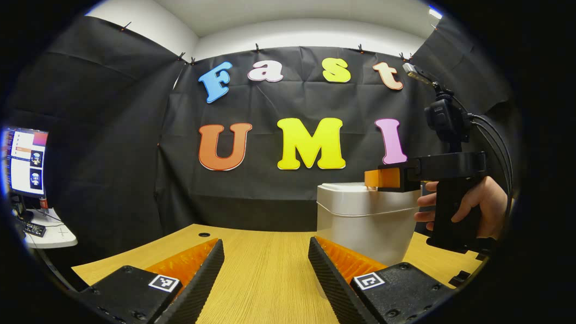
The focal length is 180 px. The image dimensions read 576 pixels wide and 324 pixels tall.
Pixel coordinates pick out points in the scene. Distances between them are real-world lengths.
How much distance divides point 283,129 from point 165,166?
70.1 cm

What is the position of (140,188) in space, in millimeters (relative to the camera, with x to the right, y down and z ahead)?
(-755, 152, 646)

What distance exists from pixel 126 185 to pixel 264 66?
3.659 feet

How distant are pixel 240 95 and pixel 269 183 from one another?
23.37 inches

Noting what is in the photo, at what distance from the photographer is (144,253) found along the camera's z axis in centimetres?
31.8

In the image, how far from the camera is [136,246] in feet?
1.70

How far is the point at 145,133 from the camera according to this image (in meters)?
0.71

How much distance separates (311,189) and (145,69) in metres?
1.27

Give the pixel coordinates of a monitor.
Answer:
(25, 162)

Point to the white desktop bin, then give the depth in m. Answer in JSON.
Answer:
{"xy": [363, 225], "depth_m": 0.247}

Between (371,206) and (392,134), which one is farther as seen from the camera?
(392,134)

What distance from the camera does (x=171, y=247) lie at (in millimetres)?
419

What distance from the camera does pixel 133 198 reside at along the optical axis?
59.2 centimetres

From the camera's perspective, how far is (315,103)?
2.974 ft

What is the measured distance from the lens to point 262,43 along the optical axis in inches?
40.45

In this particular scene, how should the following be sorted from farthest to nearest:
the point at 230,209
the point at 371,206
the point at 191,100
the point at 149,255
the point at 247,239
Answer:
the point at 191,100 > the point at 230,209 > the point at 247,239 > the point at 149,255 > the point at 371,206

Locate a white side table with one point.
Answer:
(53, 239)

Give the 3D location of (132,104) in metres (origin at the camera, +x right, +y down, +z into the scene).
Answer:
(-0.814, -0.370, 0.596)

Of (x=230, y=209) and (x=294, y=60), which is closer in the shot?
(x=230, y=209)

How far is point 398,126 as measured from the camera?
2.752 feet

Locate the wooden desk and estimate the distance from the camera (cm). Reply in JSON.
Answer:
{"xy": [260, 290], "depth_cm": 28.3}
